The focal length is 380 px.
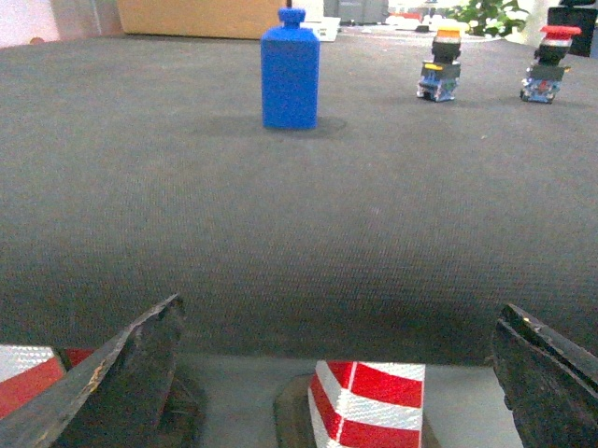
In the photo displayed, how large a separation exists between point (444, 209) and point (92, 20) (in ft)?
3.935

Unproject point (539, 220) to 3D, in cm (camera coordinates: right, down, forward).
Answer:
(13.5, -0.7, 21.9)

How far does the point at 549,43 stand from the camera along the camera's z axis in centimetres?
40.9

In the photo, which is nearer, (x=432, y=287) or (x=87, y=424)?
(x=87, y=424)

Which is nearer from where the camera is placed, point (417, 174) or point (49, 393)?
point (49, 393)

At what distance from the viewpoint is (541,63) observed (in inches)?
16.70

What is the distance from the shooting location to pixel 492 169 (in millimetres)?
278

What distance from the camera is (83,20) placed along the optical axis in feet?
3.282

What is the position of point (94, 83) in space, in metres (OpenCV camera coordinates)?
(-0.276, -0.195, 0.487)

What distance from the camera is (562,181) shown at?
0.863 ft

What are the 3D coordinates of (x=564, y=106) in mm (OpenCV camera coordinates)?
(315, -155, 460)

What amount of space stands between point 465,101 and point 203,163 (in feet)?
1.170

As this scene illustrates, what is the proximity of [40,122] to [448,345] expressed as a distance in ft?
1.249

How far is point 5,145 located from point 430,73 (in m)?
0.403

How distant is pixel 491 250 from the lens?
19.7cm

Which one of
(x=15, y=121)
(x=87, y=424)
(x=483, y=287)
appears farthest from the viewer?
(x=15, y=121)

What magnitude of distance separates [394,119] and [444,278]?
0.247 metres

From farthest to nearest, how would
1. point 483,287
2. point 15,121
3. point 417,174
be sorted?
point 15,121 > point 417,174 > point 483,287

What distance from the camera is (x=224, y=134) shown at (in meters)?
0.324

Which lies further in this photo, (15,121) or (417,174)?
(15,121)

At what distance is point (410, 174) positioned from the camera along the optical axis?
266 mm

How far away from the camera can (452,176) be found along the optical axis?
264 millimetres
